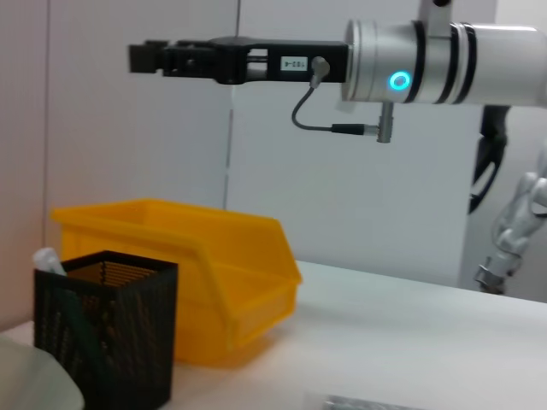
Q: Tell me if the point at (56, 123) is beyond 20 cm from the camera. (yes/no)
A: Yes.
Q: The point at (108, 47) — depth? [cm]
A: About 61 cm from the camera.
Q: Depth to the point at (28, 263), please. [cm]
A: 54 cm, roughly.
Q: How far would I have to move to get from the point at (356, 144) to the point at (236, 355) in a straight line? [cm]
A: Looks like 45 cm.
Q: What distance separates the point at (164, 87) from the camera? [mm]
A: About 712 mm from the camera.
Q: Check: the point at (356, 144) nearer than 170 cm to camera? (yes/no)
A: Yes.
